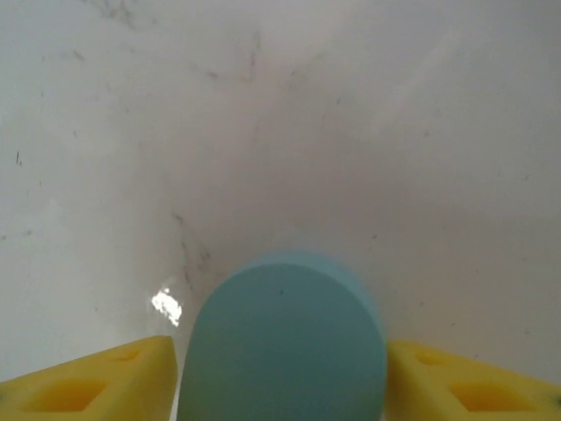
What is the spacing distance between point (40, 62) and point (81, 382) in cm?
8.7

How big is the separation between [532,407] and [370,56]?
0.076m

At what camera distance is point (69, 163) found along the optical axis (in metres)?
0.108

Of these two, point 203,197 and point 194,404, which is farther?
point 203,197

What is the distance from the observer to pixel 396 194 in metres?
0.093

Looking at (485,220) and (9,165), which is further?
(9,165)

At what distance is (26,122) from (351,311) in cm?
10.3

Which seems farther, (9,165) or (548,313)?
(9,165)

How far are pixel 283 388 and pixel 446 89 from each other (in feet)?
0.243

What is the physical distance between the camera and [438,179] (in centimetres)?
9.1

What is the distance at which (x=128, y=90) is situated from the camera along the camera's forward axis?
4.07 inches

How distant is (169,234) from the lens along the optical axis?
10.4 centimetres

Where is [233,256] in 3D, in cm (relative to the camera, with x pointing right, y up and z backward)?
(-1.2, -1.2, -10.2)

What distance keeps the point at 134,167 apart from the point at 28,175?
0.111 ft

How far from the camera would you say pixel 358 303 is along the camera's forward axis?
78 mm

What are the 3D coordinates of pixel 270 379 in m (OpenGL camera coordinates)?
(-0.002, -0.033, -0.076)

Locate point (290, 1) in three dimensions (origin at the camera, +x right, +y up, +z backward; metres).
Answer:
(0.002, 0.051, -0.094)

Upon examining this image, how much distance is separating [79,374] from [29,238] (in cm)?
5.8

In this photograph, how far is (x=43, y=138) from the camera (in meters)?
0.109

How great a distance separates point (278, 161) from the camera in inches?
3.85

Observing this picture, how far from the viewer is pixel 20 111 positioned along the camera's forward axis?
0.110 m
